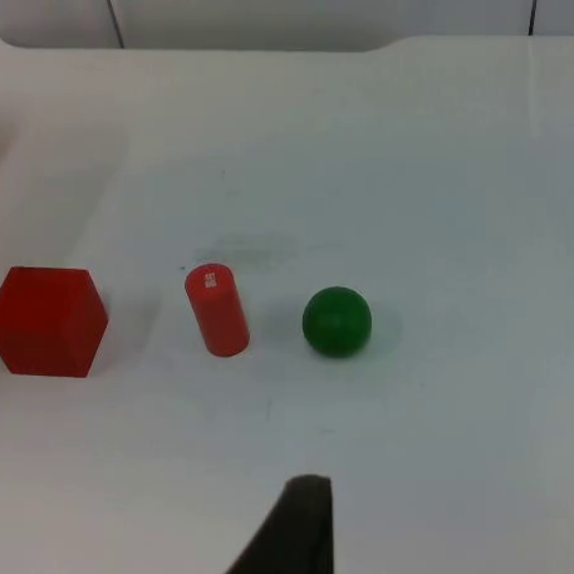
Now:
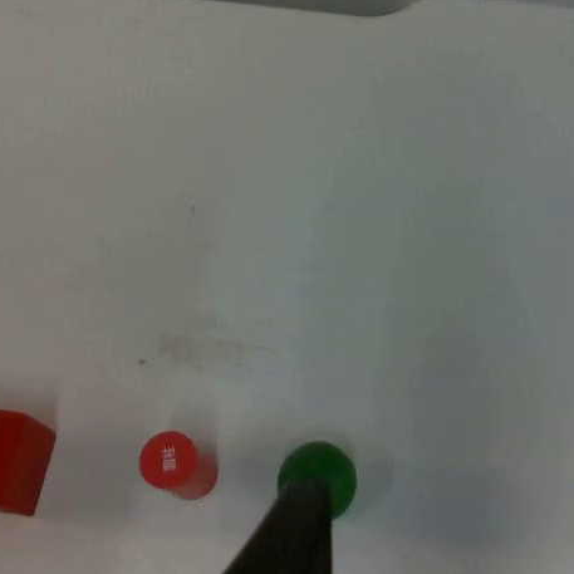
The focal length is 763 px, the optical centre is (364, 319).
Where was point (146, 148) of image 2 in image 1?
[186, 137]
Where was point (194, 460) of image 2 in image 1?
[233, 285]
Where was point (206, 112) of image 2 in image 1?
[234, 113]
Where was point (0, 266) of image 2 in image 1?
[64, 215]
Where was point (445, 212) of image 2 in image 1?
[433, 157]
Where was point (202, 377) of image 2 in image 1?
[235, 274]
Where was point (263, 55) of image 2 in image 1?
[278, 78]
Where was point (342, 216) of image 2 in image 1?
[348, 166]
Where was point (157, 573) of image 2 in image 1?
[198, 410]
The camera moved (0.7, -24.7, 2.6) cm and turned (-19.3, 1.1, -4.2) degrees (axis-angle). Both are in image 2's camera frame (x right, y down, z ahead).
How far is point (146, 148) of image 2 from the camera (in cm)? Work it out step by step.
Same point in image 1: (186, 137)
Lens distortion: small
Corrected for the turn = (186, 137) rotated by (19.3, -1.1, 4.2) degrees = (167, -189)
Parallax in y = -189 - 148 = -337 px
Pixels from centre = -189 - 319 = -508 px
Depth = (focal length * move down - pixels from centre * move ahead) / parallax = (763 * (-24.7) - (-508) * 2.6) / (-337) = (-18846.1 - (-1320.8)) / (-337) = -17525.3 / (-337) = 52.0 cm
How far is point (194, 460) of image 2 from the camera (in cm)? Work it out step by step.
Same point in image 1: (233, 285)
Lens distortion: small
Corrected for the turn = (233, 285) rotated by (19.3, -1.1, 4.2) degrees = (220, 1)
Parallax in y = 1 - 460 = -459 px
Pixels from centre = 1 - 319 = -318 px
Depth = (focal length * move down - pixels from centre * move ahead) / parallax = (763 * (-24.7) - (-318) * 2.6) / (-459) = (-18846.1 - (-826.8)) / (-459) = -18019.3 / (-459) = 39.3 cm
